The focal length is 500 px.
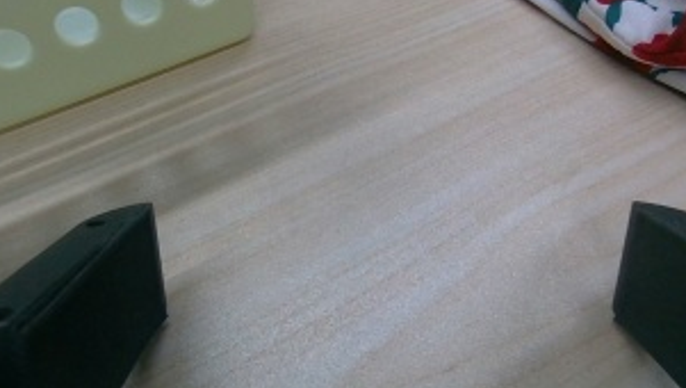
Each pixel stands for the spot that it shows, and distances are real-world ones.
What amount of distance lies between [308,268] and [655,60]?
10.3 cm

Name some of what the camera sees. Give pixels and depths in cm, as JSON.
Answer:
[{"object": "yellow basket", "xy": [35, 17], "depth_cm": 10.4}]

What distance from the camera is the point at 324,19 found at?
14.9cm

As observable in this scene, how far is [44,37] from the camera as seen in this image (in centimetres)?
10.9

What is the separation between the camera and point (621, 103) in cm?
12.9

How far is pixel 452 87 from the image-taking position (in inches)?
5.22

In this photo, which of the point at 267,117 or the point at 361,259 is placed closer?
the point at 361,259

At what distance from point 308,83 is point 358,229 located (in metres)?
0.047

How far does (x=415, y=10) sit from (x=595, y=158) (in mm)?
70

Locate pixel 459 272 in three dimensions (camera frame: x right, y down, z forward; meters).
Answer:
(0.024, 0.016, 0.102)

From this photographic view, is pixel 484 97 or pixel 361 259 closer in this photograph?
pixel 361 259

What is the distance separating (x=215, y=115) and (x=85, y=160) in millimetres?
32

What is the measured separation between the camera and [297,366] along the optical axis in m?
0.092

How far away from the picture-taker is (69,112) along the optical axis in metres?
0.127

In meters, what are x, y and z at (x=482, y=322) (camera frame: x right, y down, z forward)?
(0.027, 0.025, 0.096)

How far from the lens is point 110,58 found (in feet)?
0.396

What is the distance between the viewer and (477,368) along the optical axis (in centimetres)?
9.1
